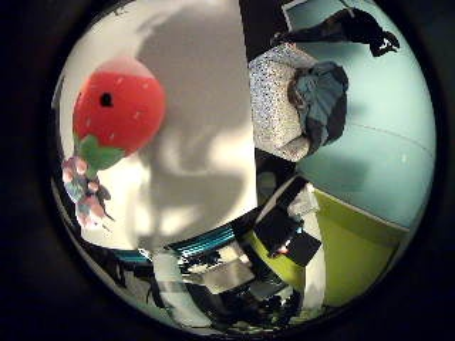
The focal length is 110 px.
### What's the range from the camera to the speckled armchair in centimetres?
73.3 cm

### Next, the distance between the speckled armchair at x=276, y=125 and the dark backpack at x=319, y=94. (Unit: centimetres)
54.9 cm

